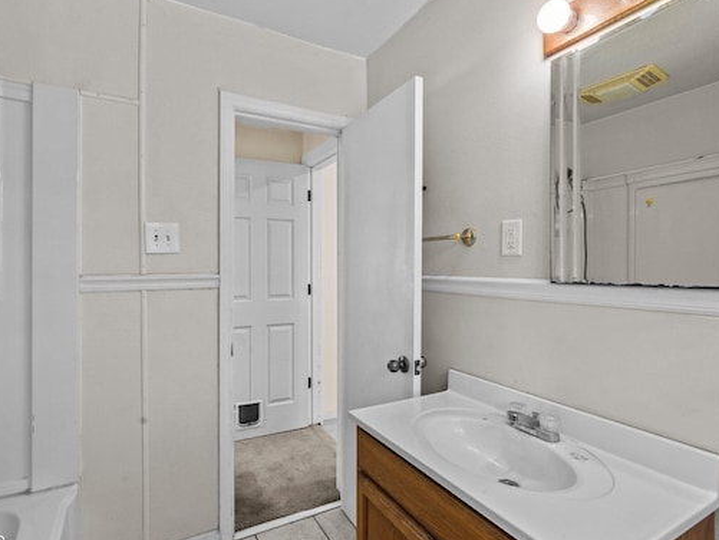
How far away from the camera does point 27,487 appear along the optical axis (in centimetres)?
134

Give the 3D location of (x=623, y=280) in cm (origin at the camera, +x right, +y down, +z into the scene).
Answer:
(67, 3, 103)

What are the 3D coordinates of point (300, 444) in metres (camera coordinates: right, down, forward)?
(-0.41, 1.19, 2.62)

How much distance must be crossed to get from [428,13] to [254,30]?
786 millimetres

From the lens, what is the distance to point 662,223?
3.15ft

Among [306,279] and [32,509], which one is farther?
[306,279]

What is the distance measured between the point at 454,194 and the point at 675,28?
0.76 meters

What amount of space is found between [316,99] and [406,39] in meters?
0.50

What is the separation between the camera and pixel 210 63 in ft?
5.36

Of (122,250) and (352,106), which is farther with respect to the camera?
(352,106)

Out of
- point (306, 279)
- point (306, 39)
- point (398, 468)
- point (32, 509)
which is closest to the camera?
point (398, 468)

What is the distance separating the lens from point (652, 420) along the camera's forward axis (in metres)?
0.99

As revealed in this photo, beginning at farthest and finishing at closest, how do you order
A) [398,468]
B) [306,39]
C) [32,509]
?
[306,39], [32,509], [398,468]

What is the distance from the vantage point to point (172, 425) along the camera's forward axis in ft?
5.17

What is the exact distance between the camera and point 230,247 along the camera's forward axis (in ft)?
5.51

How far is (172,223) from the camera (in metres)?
1.55

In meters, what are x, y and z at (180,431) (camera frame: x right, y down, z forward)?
(-0.77, 0.68, 1.59)

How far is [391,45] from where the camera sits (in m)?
1.88

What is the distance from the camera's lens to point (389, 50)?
189 cm

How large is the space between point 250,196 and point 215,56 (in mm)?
1074

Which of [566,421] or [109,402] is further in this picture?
[109,402]

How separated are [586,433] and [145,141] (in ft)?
5.97

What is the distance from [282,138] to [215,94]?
1188 millimetres
